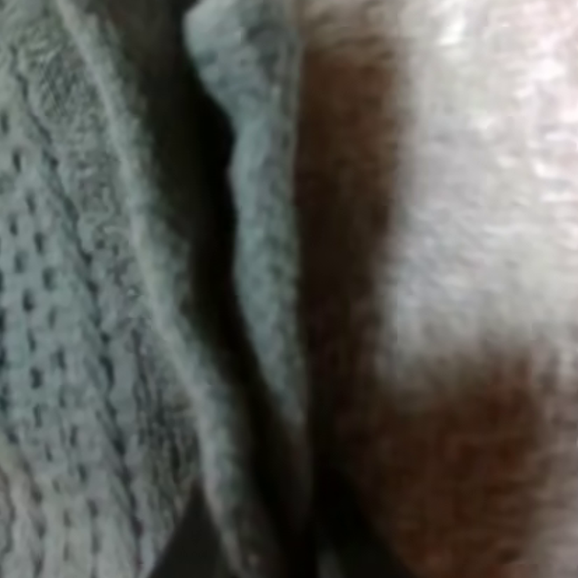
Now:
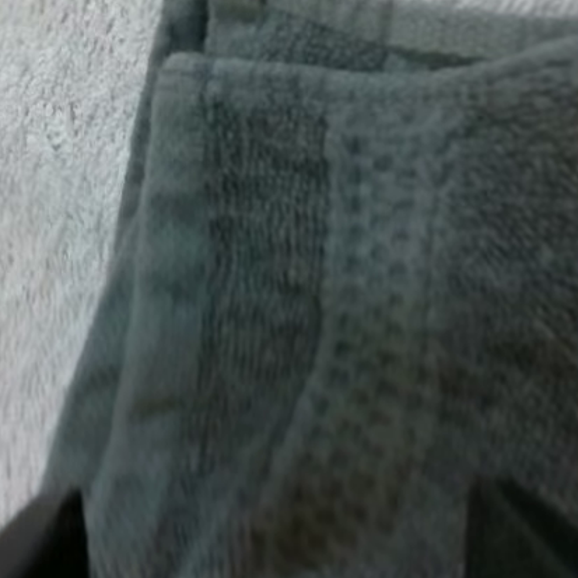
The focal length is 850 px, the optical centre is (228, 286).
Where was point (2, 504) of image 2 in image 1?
out of view
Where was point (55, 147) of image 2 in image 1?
out of view
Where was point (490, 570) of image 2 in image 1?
on the gripper
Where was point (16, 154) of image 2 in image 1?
out of view
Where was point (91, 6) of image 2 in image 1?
out of view
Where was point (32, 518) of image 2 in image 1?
on the gripper
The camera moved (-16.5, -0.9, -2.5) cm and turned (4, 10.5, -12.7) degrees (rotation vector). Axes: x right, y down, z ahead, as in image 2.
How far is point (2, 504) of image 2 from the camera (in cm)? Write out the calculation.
Match in image 1: out of view, so can't triangulate
Depth by eye ≈ 22.2 cm
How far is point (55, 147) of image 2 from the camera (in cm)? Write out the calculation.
Match in image 1: out of view, so can't triangulate
Depth by eye ≈ 21.1 cm
